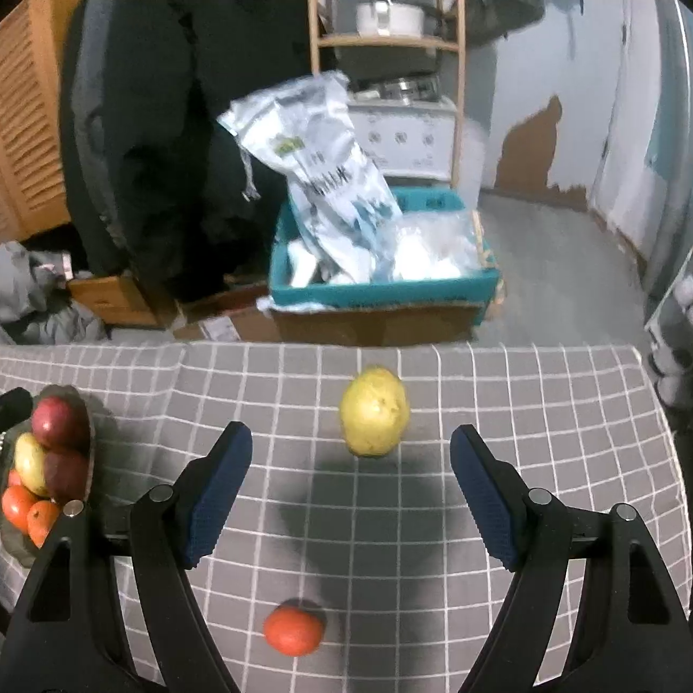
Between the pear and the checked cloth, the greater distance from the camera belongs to the checked cloth.
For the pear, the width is 6 cm.
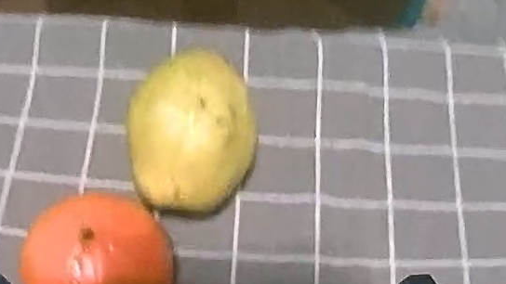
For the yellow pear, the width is 6 cm.
